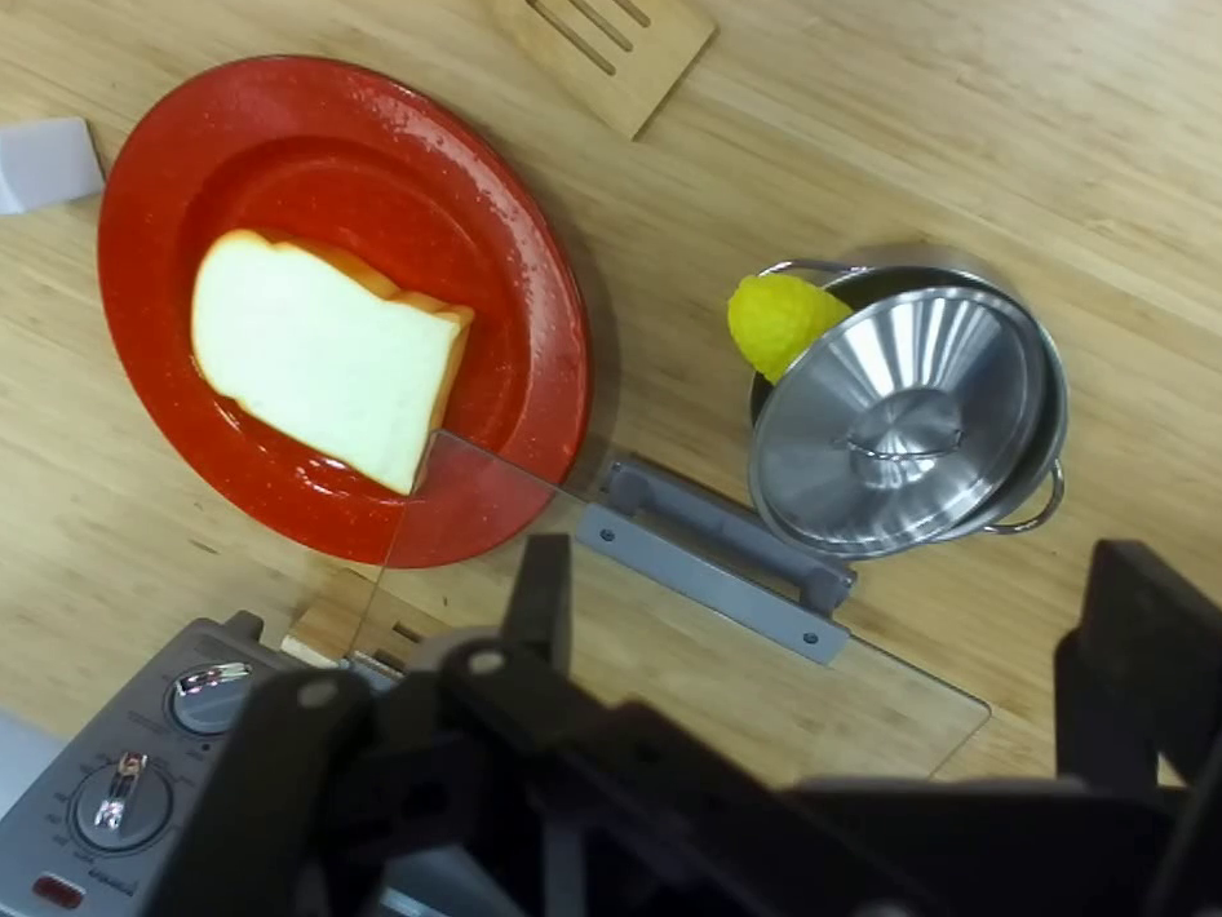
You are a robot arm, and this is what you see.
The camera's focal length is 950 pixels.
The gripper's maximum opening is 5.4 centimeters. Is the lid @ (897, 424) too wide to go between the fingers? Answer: Yep
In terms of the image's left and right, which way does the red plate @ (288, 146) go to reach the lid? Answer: right
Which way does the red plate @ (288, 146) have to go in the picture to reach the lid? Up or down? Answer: down
